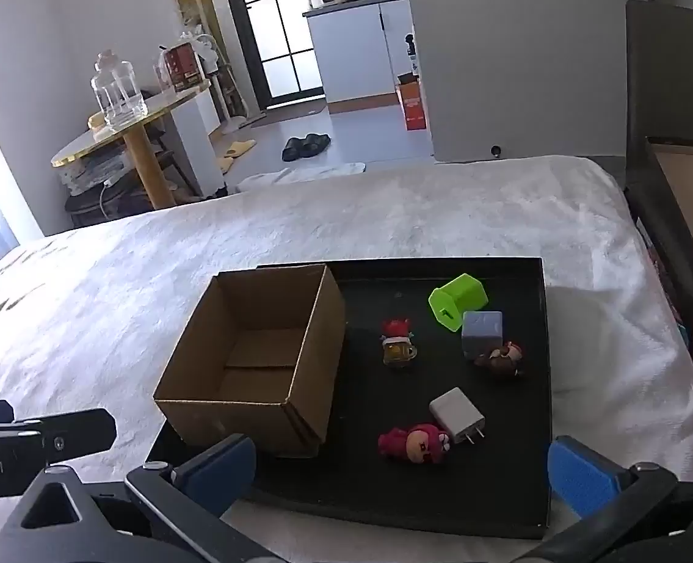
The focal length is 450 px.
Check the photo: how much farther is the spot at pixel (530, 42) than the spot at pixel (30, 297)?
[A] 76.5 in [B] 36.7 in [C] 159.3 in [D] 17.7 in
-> D
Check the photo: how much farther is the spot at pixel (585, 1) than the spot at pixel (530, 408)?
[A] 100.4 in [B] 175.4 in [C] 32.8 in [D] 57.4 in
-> C
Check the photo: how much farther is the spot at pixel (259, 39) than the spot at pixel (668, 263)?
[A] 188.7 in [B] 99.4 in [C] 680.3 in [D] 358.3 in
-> B
